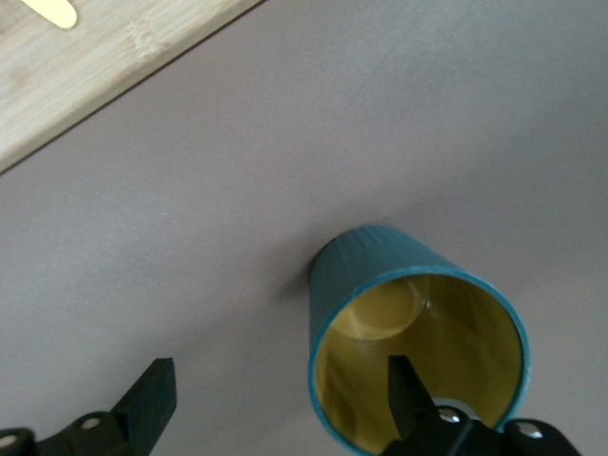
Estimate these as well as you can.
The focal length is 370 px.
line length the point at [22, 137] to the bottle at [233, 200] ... not visible
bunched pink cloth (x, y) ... not found
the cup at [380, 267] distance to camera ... 136 mm
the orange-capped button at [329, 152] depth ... not in frame
